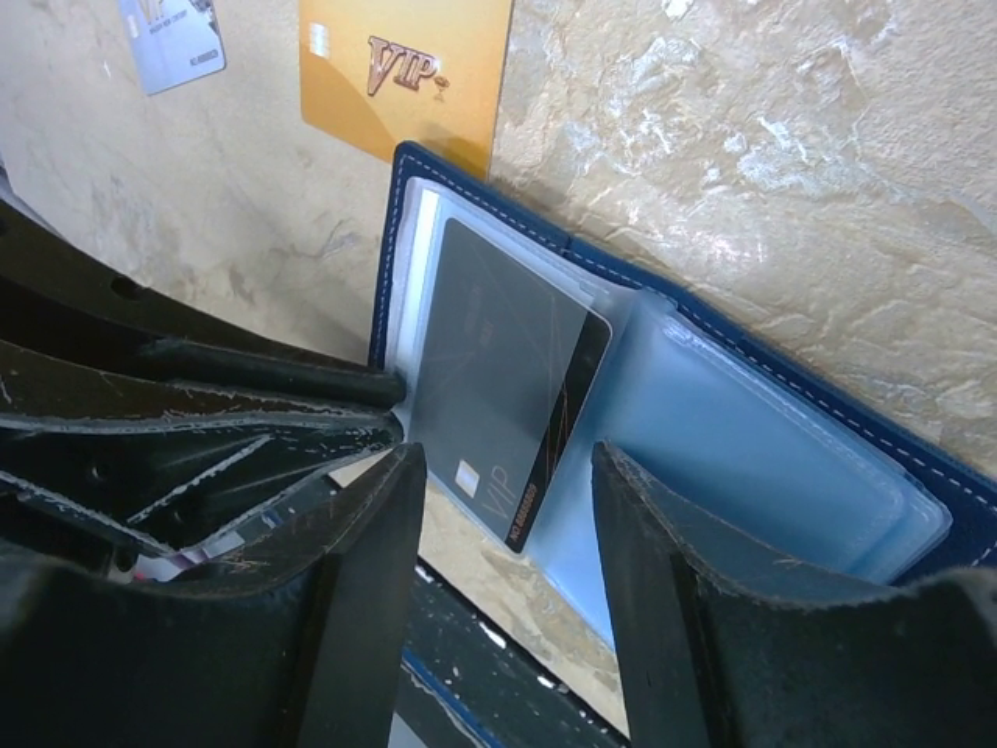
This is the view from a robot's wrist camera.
Prompt: For an observer opposite the camera and looking at it, does the yellow-gold VIP card seen at (396, 70) appear to the left of the pale credit card seen at (175, 38)?
[A] yes
[B] no
Response: A

Prompt: Sweeping a sheet leftward across the whole view, which ends up covered first: the yellow-gold VIP card seen at (396, 70) or the pale credit card seen at (175, 38)?
[A] the yellow-gold VIP card
[B] the pale credit card
Response: A

Prompt: Which of the yellow-gold VIP card seen at (396, 70) or the pale credit card seen at (175, 38) would a ball rolled straight from the camera at constant speed hit first, if aimed at each in turn?
[A] the yellow-gold VIP card
[B] the pale credit card
Response: A

